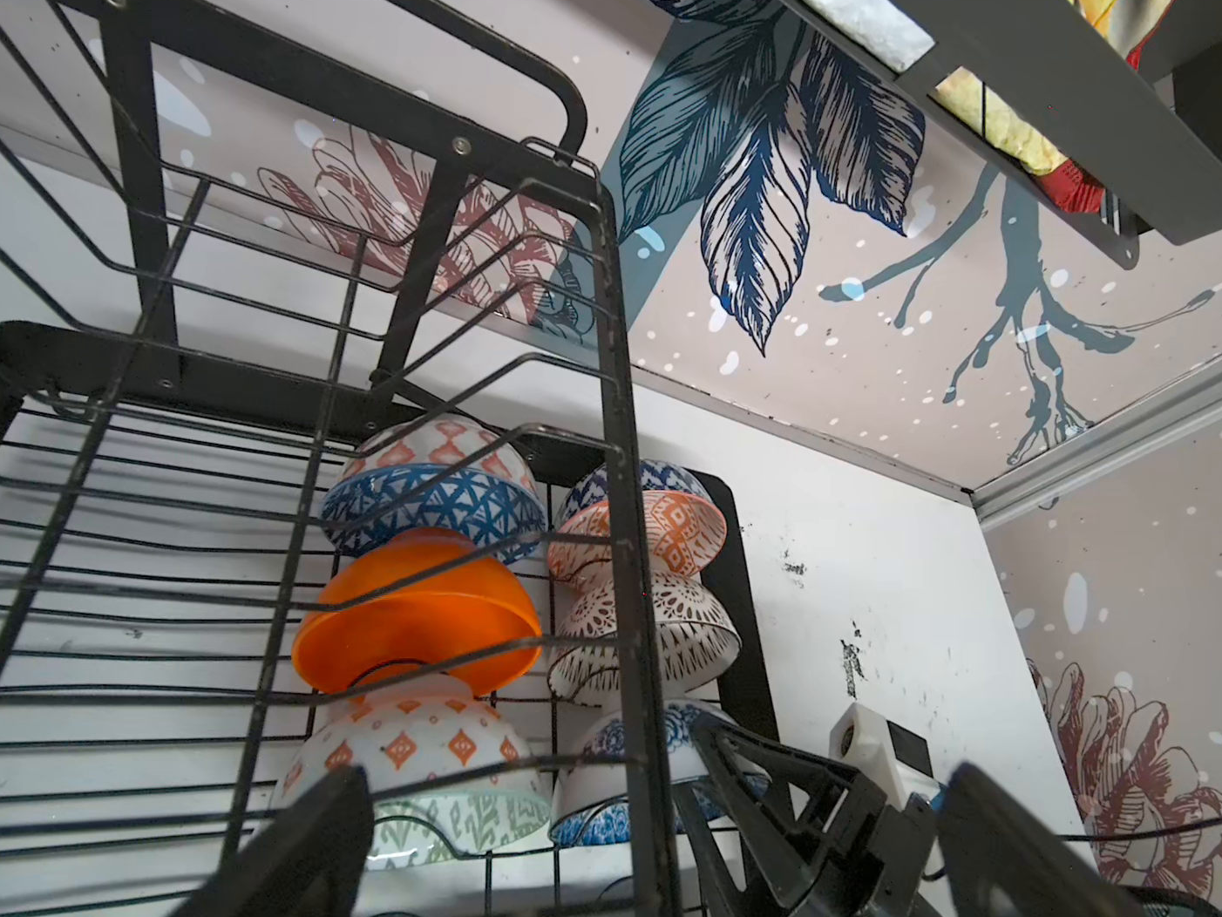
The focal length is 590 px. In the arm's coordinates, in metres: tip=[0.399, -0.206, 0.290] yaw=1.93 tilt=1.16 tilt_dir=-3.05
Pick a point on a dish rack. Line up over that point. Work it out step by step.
Dish rack: at (613, 399)
Where the gripper would land: (354, 873)
Offset right in the image ≈ 0.008 m
Offset up in the image ≈ 0.104 m
Image right, in the arm's axes = (cos(yaw), sin(yaw)) = (cos(1.93), sin(1.93)) = (-0.352, 0.936)
Image up, in the arm's axes = (-sin(yaw), cos(yaw)) = (-0.936, -0.352)
Move = offset right × image right + offset up × image up = 0.008 × (-0.352, 0.936) + 0.104 × (-0.936, -0.352) = (-0.100, -0.029) m
New position = tip + move = (0.399, -0.206) + (-0.100, -0.029) = (0.299, -0.235) m
Length of the move = √((-0.100)² + (-0.029)²) = 0.104 m
Lined up already (within 0.02 m)? 0.104 ≥ 0.02, so no
